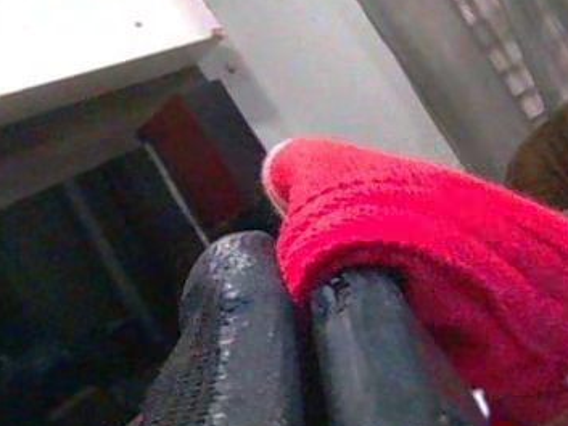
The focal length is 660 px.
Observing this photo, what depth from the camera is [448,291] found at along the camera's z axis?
8.3cm

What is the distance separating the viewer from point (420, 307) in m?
0.084

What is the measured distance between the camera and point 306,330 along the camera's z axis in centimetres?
7.4

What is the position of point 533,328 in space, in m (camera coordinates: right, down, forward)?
(0.032, 0.015, 0.086)

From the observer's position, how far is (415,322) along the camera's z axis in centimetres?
7.0

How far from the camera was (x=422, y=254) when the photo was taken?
3.12 inches

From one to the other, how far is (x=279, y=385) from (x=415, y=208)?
31mm

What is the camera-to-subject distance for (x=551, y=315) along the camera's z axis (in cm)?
8.6

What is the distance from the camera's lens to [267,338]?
2.63 inches

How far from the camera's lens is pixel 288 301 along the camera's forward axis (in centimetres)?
7.4

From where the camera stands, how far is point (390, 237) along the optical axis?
0.078 m

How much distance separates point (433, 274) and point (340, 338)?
0.019 metres

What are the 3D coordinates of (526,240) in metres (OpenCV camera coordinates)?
(0.031, 0.003, 0.086)

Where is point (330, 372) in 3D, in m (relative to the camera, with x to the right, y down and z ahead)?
(0.005, 0.016, 0.066)
